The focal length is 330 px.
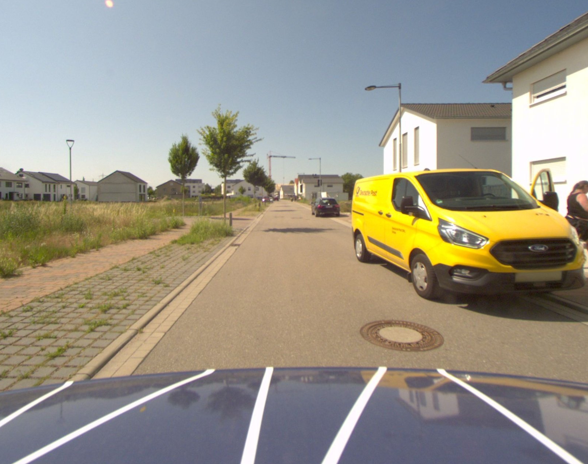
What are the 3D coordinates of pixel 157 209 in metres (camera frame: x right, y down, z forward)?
(-10.83, -1.83, 25.63)

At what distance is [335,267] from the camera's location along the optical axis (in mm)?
8097

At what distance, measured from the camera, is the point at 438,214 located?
4917mm

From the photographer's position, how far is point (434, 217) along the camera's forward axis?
4.91 m

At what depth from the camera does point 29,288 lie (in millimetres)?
5836

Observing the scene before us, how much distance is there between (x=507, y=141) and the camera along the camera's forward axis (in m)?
18.1

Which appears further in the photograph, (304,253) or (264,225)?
(264,225)

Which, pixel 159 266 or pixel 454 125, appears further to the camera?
pixel 454 125

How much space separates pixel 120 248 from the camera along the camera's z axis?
413 inches

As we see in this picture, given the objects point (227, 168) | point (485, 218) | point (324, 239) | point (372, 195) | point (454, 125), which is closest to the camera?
point (485, 218)

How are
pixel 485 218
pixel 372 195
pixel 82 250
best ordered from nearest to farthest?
pixel 485 218 → pixel 372 195 → pixel 82 250

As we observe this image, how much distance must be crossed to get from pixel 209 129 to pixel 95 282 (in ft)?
34.4

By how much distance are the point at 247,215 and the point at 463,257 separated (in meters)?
24.5

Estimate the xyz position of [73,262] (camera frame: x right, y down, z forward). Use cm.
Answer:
(-547, 74, 801)

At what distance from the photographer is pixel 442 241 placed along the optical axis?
15.3ft

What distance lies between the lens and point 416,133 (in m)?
20.8

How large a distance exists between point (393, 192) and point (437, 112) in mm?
15675

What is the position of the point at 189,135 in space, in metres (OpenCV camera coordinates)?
(-7.78, -7.10, 23.58)

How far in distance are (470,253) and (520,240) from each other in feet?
1.84

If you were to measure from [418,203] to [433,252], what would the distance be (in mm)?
816

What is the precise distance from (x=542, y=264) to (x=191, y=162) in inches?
872

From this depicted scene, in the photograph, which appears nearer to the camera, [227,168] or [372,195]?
[372,195]

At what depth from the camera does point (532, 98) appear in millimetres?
11570
